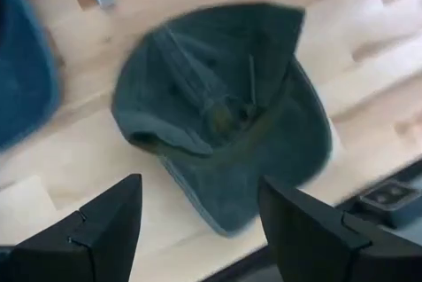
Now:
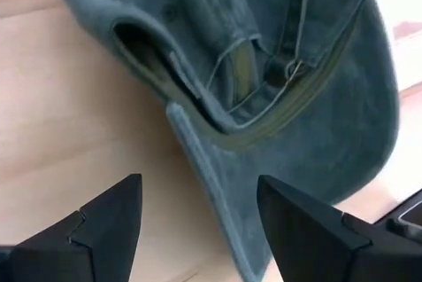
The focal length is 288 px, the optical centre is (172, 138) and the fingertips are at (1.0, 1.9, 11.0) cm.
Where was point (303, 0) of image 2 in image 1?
[251, 67]
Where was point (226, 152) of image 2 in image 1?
[207, 168]
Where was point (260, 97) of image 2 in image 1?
[234, 130]
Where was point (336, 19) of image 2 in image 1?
[275, 75]
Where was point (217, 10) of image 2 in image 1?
[195, 90]
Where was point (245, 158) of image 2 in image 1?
[224, 168]
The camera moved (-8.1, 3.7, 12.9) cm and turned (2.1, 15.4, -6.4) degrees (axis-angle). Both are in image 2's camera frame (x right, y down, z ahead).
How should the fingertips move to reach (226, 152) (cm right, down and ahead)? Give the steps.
Match in image 1: (207, 168)
Lens distortion: small
With the camera's turn undone = (207, 168) rotated by (-2.1, -15.4, 6.4) degrees = (125, 178)
Shift in x = 125 - 226 = -101 px
Pixels from centre = 125 - 172 = -47 px
Depth = (focal length * move right - pixels from centre * move ahead) / shift = (288 * (-8.1) - (-47) * 12.9) / (-101) = (-2332.8 - (-606.3)) / (-101) = -1726.5 / (-101) = 17.1 cm
Right of the camera = (x - centre x) * depth / focal length = (226 - 172) * 17.1 / 288 = 3.2 cm
Down from the camera = (y - centre y) * depth / focal length = (152 - 138) * 17.1 / 288 = 0.8 cm
From the fingertips = (right, down, depth) - fingertips = (3.2, 0.8, 17.1) - (1.0, 1.9, 11.0) = (2.2, -1.1, 6.1) cm
Is that point where the fingertips would close? no
